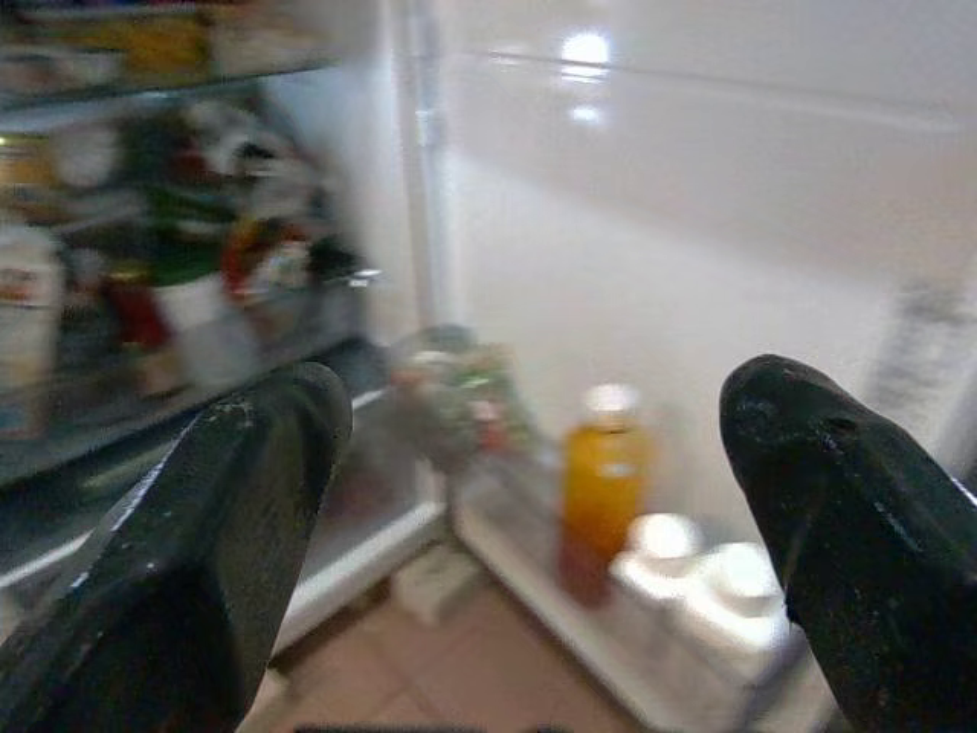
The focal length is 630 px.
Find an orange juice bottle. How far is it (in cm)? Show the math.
Location: (608, 451)
Endpoints: (600, 601), (610, 384)
Size in the image = √((610 − 600)² + (601 − 384)²) = 217 px
Actual size ≈ 14.5 cm
Depth = focal length × actual size / size in the image = 630 × 14.5 / 217 = 42.1 cm
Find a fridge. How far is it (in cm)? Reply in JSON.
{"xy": [538, 187], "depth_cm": 49.4}
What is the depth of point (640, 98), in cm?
38.8
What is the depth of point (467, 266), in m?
0.616
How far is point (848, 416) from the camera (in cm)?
7.7
